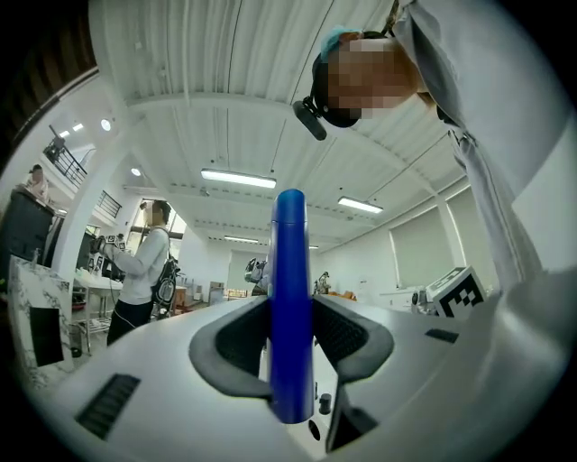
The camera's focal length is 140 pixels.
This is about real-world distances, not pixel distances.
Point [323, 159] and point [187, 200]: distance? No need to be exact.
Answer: 3.2 m
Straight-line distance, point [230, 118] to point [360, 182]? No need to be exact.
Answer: 2.4 m
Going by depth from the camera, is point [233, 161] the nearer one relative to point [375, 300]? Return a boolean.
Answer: true
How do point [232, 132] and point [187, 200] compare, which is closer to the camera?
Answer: point [232, 132]
